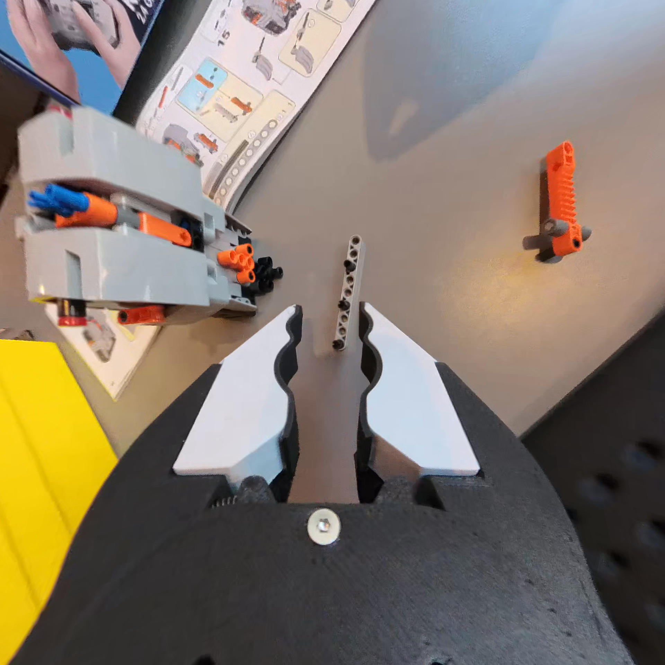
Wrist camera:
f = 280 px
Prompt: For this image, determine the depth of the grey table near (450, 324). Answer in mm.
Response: 160

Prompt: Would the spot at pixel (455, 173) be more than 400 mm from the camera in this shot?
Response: No

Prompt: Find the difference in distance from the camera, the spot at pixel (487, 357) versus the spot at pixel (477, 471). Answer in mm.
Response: 91

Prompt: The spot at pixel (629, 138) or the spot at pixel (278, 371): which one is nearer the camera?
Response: spot at pixel (278, 371)

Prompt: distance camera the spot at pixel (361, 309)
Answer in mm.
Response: 128

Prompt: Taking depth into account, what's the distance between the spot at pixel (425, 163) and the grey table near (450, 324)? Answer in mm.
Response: 96

